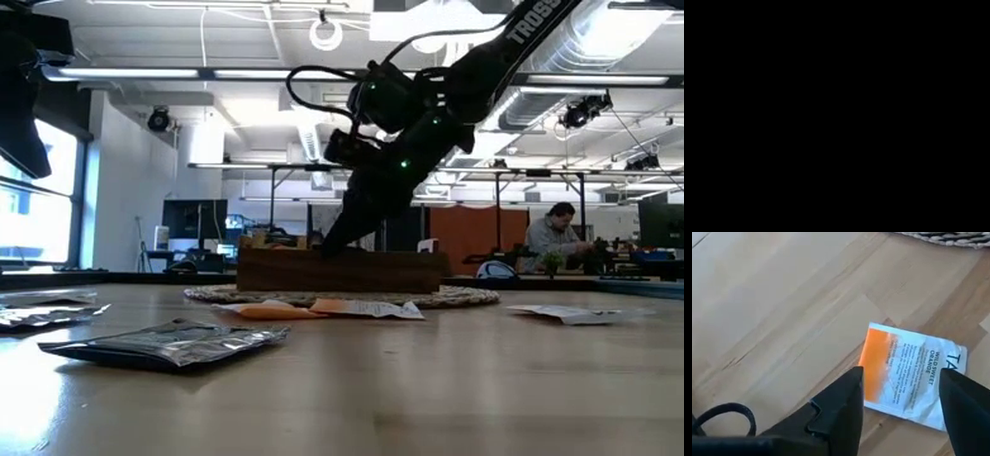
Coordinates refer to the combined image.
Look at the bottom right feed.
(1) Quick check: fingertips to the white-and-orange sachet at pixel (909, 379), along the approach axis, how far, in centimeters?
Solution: 8.9 cm
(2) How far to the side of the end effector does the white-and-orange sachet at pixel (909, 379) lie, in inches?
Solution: 0.4 in right
